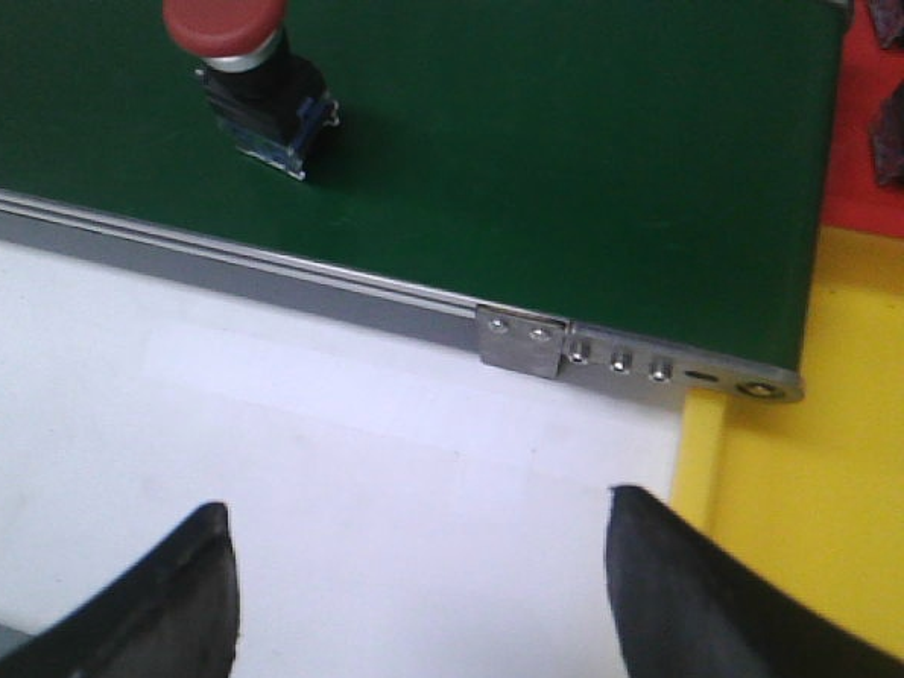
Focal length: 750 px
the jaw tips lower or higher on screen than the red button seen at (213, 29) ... Lower.
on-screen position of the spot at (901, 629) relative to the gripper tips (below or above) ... Below.
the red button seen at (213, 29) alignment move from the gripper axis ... Left 6.2 cm, then up 8.0 cm.
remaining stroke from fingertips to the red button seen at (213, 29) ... 14.0 cm.
